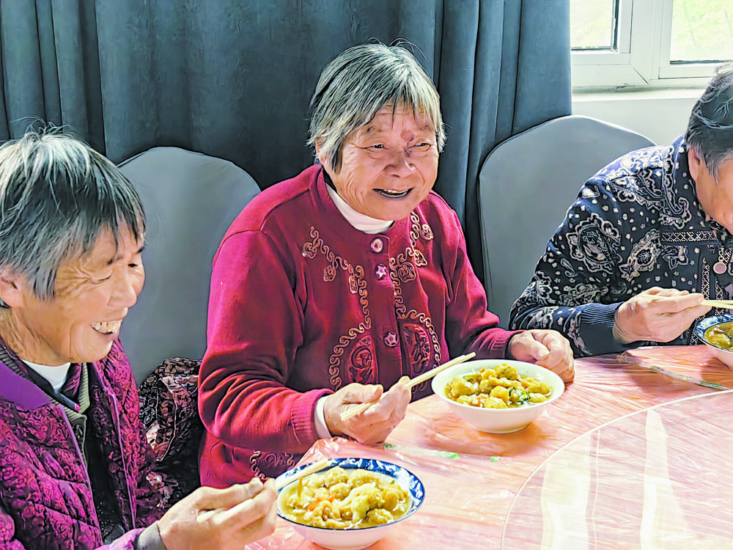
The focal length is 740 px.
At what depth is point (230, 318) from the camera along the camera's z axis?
136cm

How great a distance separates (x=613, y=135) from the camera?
7.43ft

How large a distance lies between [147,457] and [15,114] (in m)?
1.07

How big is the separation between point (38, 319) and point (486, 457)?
64 centimetres

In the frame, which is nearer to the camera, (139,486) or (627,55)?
(139,486)

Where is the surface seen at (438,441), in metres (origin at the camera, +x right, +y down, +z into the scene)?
(0.11, 0.26, 1.14)

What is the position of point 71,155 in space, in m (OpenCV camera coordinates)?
(-0.36, -0.15, 0.91)

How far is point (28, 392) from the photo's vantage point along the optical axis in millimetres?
933

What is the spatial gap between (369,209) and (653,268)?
70 centimetres

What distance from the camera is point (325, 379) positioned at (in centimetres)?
146

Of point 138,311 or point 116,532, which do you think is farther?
point 138,311

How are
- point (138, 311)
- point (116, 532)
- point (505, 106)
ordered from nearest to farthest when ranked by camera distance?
point (116, 532)
point (138, 311)
point (505, 106)

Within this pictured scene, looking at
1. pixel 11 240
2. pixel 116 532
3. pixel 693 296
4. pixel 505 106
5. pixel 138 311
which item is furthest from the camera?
pixel 505 106

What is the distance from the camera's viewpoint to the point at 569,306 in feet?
5.47

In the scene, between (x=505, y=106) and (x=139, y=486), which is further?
(x=505, y=106)

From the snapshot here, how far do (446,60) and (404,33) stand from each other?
0.55 feet

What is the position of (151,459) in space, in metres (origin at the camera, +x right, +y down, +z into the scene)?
(-0.38, 0.32, 1.31)

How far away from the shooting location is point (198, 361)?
1825mm

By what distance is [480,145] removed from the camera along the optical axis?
2260mm

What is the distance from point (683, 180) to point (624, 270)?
24 cm

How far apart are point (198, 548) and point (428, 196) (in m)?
1.03

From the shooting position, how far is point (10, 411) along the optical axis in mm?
912

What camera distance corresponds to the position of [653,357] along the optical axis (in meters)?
1.46
